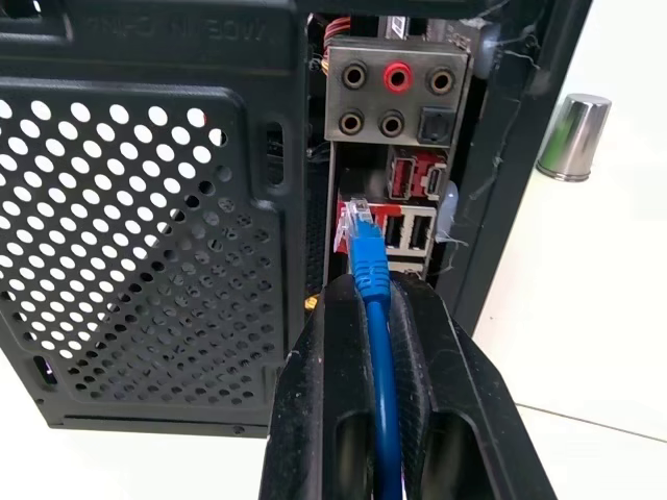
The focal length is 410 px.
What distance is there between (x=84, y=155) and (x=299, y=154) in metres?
0.06

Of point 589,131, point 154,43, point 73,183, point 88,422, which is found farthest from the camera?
point 589,131

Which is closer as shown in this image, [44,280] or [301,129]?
[301,129]

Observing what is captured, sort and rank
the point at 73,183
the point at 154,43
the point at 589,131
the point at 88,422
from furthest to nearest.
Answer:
the point at 589,131, the point at 88,422, the point at 73,183, the point at 154,43

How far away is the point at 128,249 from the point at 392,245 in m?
0.09

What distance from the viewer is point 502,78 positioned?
0.11 metres

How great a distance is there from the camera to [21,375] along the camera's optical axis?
17.8 centimetres

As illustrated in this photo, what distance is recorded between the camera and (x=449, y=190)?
0.13 meters

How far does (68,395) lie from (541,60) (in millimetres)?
222

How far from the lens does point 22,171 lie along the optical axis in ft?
0.40

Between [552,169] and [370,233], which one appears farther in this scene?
[552,169]

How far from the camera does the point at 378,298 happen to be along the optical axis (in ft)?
0.27

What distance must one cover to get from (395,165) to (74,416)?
0.625 feet

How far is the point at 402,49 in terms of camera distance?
10.8 centimetres

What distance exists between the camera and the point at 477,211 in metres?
0.13

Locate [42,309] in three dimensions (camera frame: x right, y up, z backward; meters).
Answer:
(-0.109, -0.023, -0.155)

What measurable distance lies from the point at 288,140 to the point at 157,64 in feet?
0.13

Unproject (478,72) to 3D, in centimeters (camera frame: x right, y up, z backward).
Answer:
(4.0, 4.8, -10.9)

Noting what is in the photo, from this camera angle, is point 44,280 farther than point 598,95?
No

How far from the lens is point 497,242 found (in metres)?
0.14

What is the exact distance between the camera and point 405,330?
0.07 m

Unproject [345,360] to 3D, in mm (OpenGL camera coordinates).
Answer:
(3, -17, -65)

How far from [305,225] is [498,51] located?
0.07 metres
